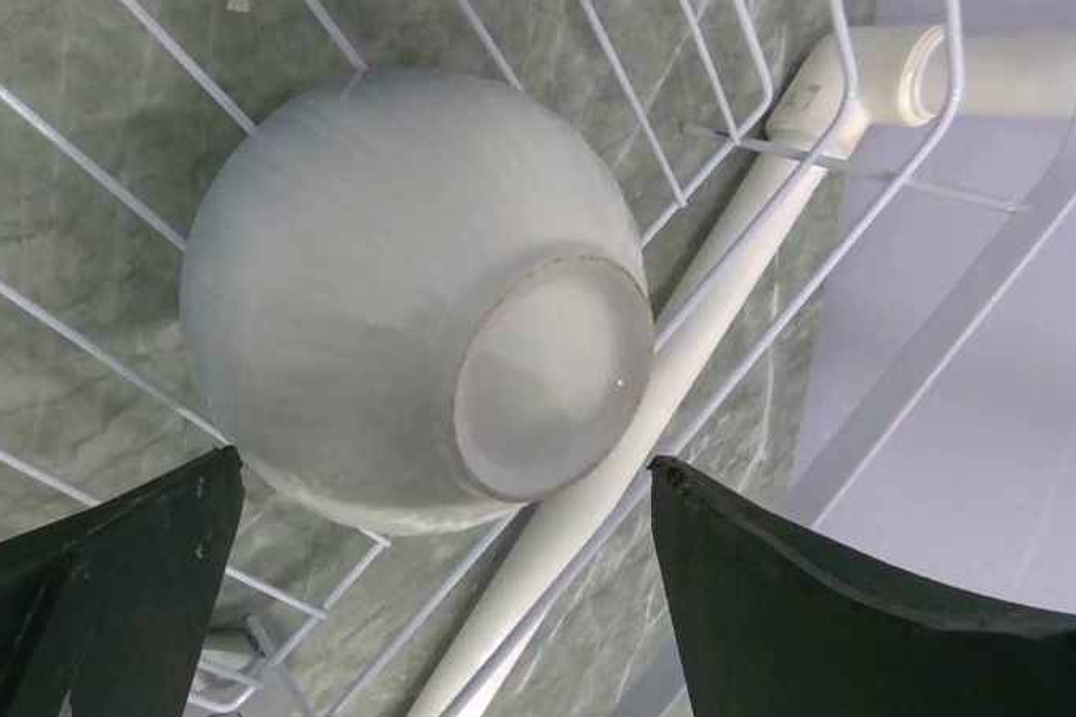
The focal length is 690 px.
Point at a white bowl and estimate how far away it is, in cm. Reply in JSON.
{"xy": [419, 315], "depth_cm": 11.8}
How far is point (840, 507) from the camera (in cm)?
39.4
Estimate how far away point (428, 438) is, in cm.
12.3
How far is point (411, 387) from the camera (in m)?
0.120
